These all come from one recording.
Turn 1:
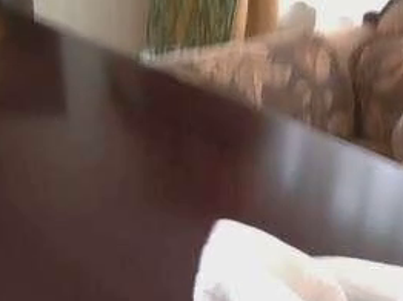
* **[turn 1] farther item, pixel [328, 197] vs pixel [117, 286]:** Pixel [328, 197]
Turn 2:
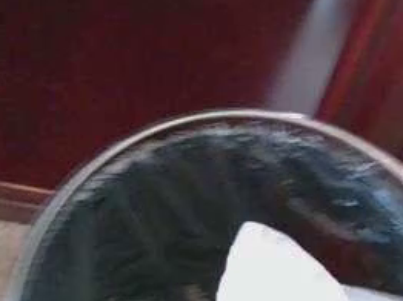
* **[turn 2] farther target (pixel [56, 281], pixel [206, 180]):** Pixel [206, 180]
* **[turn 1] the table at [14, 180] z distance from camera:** 363 mm
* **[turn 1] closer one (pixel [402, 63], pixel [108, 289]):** Pixel [108, 289]
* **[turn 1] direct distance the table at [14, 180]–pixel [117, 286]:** 118 mm
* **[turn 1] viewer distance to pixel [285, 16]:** 2664 mm
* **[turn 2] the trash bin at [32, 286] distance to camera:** 263 mm
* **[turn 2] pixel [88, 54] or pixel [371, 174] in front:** Pixel [371, 174]
